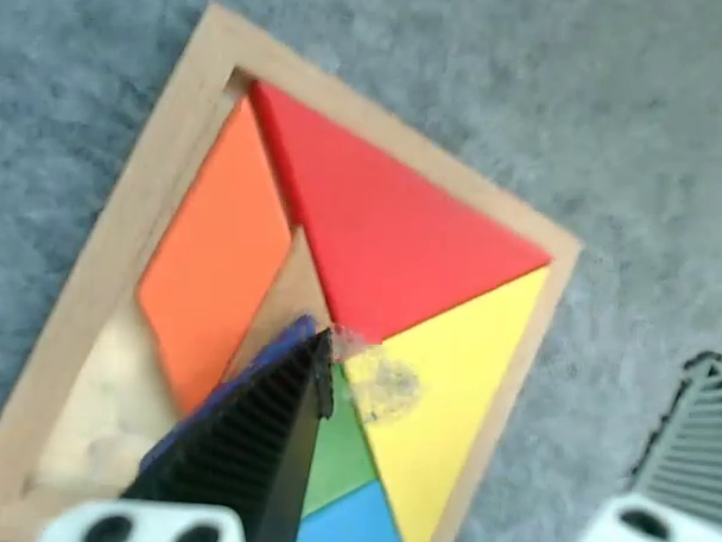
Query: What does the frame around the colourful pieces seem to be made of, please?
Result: The frame seems to be made of light-coloured wood.
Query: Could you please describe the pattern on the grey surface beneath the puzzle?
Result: Mottled, in lighter and darker grey
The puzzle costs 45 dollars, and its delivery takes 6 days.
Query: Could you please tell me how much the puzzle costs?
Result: The puzzle costs 45 dollars.
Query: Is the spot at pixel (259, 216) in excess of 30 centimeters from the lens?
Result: No
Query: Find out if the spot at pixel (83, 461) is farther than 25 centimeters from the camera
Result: No
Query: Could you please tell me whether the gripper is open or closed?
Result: It is open.
